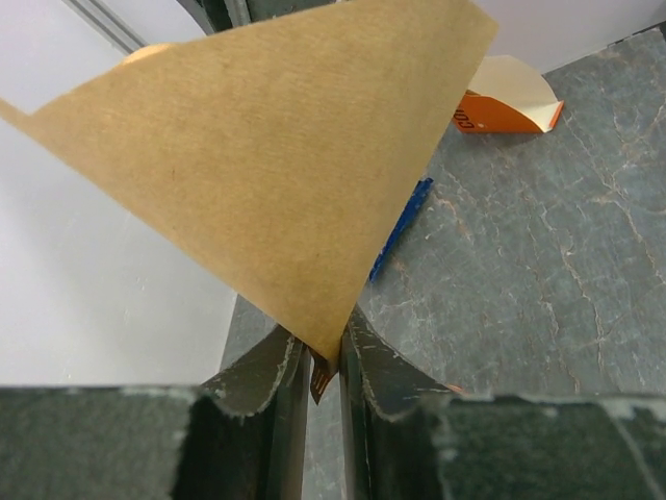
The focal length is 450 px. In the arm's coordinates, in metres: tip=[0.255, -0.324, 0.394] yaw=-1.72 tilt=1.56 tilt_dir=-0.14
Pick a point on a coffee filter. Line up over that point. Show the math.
Coffee filter: pixel (266, 177)
Where the gripper would land: (324, 307)
Error right in the picture ~ 0.024 m, ignoring height (the point only appears left of the landing spot because of the viewpoint)
Error up in the picture ~ 0.002 m
Picture right, in the arm's axes = (cos(yaw), sin(yaw)) = (cos(-1.72), sin(-1.72)) = (-0.149, -0.989)
Picture up, in the arm's axes = (-sin(yaw), cos(yaw)) = (0.989, -0.149)
Move = error right * picture right + error up * picture up = 0.024 * (-0.149, -0.989) + 0.002 * (0.989, -0.149) = (-0.002, -0.024) m
Goal = tip + move = (0.255, -0.324) + (-0.002, -0.024) = (0.253, -0.348) m
Distance to move = sqrt((-0.002)**2 + (-0.024)**2) = 0.024 m
Lined up before the move (within 0.02 m)? 0.024 >= 0.02, so no
